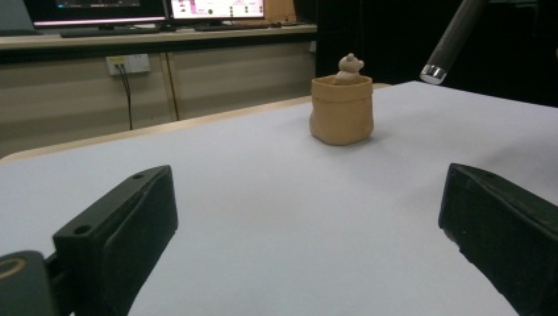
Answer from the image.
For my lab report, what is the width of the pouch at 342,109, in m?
0.076
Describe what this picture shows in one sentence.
A gripper's two dark fingers are open over a white tabletop, with a tan fabric-like container holding a small pale object further back and computer screens in the background.
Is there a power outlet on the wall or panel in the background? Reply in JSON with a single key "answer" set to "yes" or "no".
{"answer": "yes"}
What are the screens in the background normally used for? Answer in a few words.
Displaying computer output
